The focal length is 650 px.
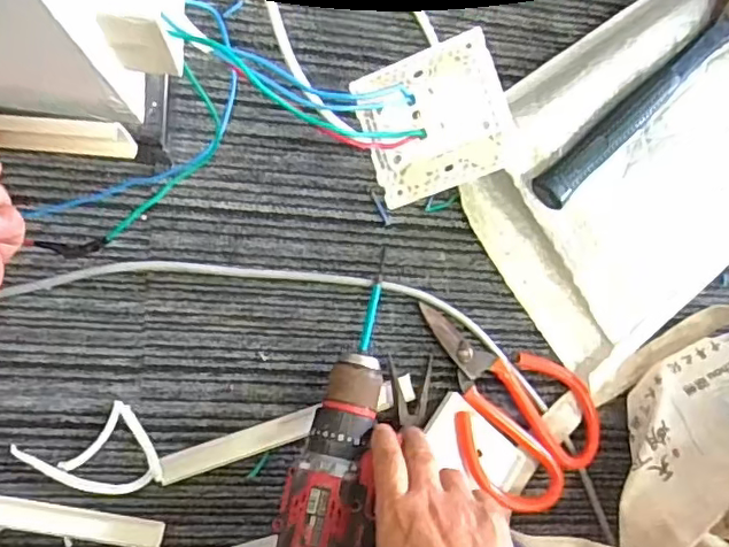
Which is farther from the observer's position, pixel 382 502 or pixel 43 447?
pixel 43 447

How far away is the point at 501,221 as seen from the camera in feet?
1.738

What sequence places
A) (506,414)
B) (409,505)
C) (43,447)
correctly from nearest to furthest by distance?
(409,505), (43,447), (506,414)

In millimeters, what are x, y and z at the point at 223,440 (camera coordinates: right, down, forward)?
(-109, 129, 501)

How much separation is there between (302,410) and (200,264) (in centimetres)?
13.9

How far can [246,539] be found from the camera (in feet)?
1.651

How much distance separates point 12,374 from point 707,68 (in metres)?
0.578

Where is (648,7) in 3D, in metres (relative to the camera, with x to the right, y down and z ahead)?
(0.226, -0.212, 0.518)

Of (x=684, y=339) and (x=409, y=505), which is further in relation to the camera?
(x=684, y=339)

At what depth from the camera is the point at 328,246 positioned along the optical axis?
1.679 feet

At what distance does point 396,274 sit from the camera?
0.521 m

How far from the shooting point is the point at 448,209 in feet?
1.728

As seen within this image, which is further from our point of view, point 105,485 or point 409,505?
point 105,485

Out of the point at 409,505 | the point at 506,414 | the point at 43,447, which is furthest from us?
the point at 506,414

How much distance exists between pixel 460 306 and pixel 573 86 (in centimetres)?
19.1

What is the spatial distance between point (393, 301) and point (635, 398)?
0.223 m

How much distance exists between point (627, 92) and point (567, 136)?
0.183 ft

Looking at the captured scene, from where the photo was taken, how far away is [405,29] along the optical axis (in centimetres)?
51.7

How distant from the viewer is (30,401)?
0.479m

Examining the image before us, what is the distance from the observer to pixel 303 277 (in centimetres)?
50.9

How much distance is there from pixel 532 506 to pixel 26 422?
393 mm

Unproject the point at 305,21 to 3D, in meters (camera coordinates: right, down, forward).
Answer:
(-0.046, -0.197, 0.509)

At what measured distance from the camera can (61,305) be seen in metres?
0.484
